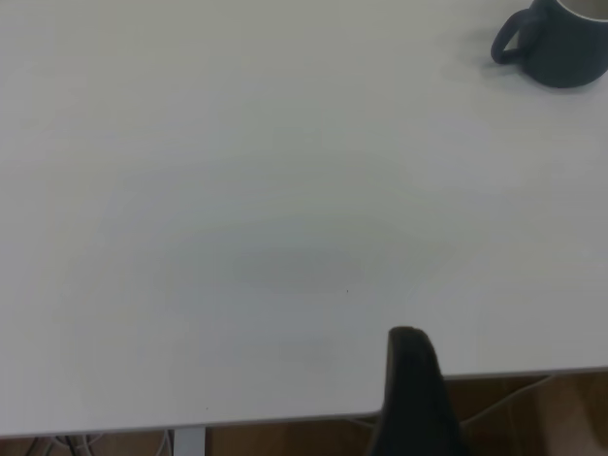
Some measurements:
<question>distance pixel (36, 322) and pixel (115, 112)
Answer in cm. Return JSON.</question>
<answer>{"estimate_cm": 20.9}</answer>
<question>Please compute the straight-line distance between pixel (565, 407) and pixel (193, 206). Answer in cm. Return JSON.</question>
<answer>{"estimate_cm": 106.3}</answer>
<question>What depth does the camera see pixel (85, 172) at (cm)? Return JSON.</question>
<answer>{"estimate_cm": 54.2}</answer>
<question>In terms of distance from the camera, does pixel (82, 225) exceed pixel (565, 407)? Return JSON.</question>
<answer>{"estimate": false}</answer>
